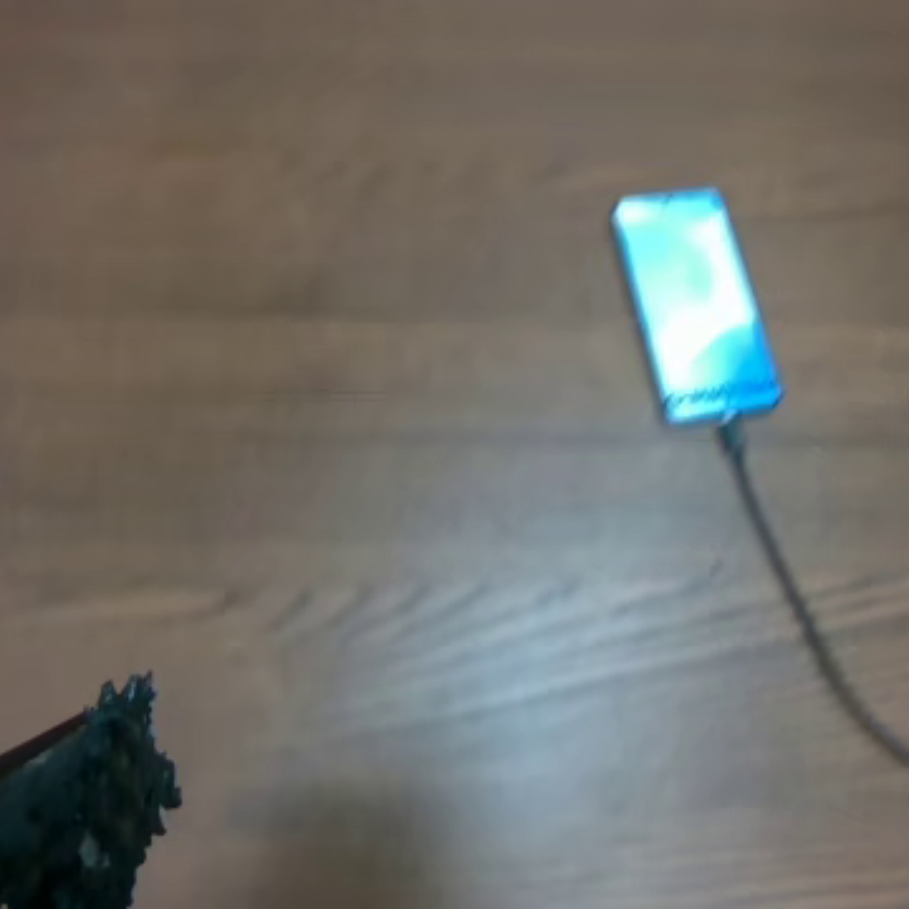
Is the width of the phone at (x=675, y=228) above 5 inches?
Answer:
No
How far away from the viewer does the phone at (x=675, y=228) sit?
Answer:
53.7 centimeters
